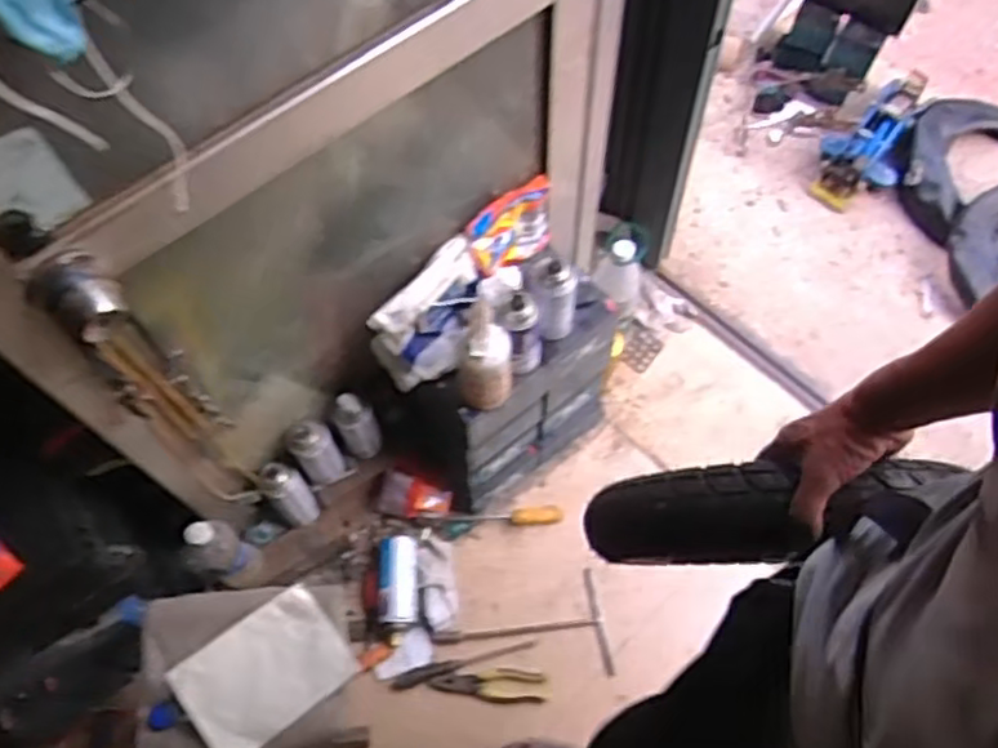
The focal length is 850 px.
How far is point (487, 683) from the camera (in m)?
1.415
